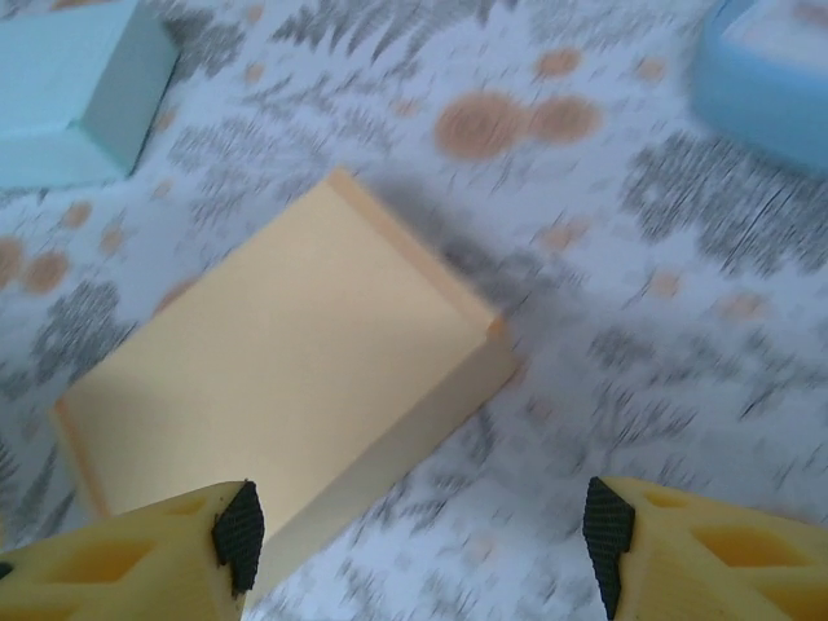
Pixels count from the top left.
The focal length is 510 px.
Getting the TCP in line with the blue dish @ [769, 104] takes 13.4 centimeters to the right and 6.2 centimeters up.
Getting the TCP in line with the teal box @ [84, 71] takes 18.6 centimeters to the left and 7.4 centimeters up.
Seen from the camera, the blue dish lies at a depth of 19.0 centimeters.
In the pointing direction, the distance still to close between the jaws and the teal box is 24.2 centimeters.
